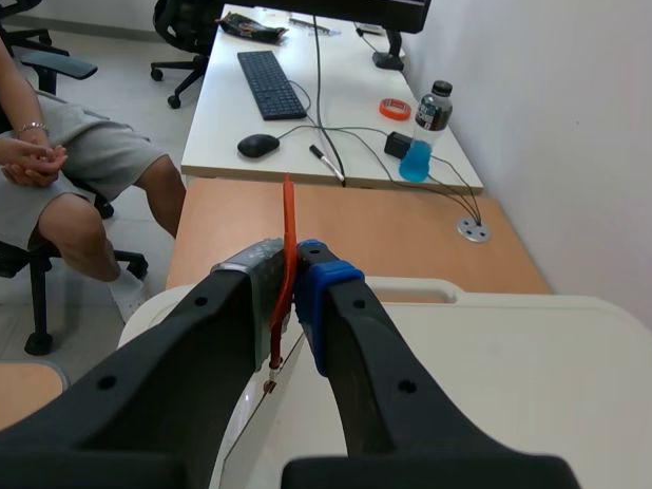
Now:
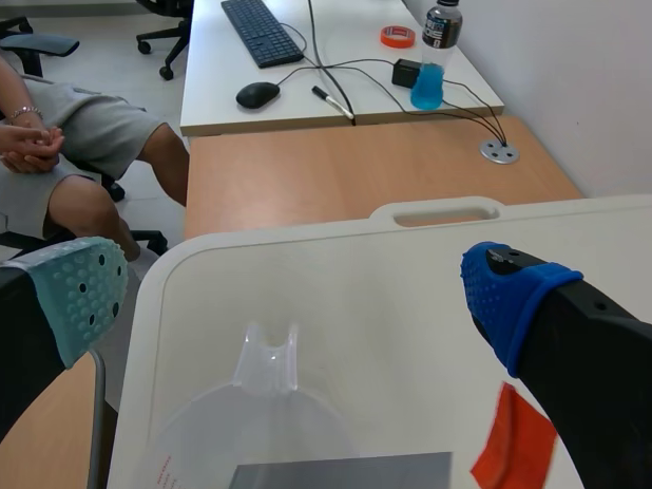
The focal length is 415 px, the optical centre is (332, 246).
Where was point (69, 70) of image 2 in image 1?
[81, 86]
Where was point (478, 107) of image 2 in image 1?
[459, 185]
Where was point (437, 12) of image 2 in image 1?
[430, 99]
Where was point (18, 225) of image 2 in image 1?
[4, 234]
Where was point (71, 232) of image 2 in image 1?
[55, 247]
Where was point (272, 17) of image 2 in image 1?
[283, 74]
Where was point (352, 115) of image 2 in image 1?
[343, 177]
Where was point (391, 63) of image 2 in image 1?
[386, 134]
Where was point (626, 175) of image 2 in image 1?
[581, 270]
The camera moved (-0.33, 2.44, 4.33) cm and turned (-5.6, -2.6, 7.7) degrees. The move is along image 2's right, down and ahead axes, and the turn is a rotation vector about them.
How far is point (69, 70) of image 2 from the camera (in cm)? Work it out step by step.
Same point in image 1: (81, 86)
Lens distortion: small
Without the rotation = (81, 86) rotated by (5.6, 2.6, -7.7) degrees = (75, 78)
Disparity in y = 78 - 70 = 8 px, too small to triangulate
Depth: about 222.1 cm
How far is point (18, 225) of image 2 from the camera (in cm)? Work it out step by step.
Same point in image 1: (4, 234)
Lens distortion: too large to triangulate
Depth: about 88.1 cm
